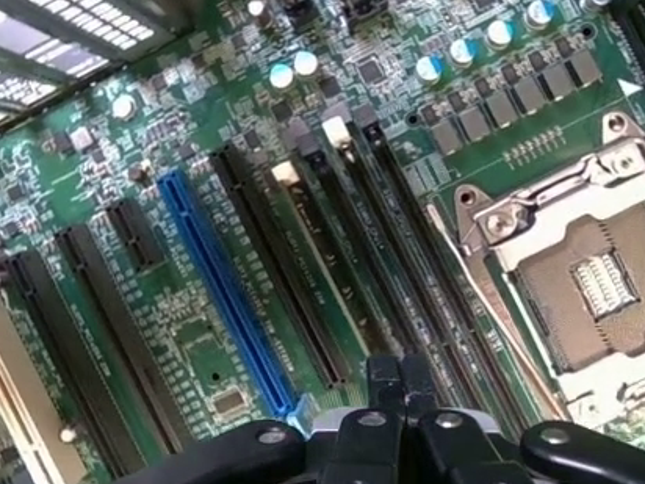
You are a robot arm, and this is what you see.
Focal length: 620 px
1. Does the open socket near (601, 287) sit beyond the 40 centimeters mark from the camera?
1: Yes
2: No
2
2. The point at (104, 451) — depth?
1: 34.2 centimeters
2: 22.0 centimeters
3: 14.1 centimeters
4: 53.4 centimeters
2
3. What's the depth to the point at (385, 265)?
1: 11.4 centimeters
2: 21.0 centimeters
2
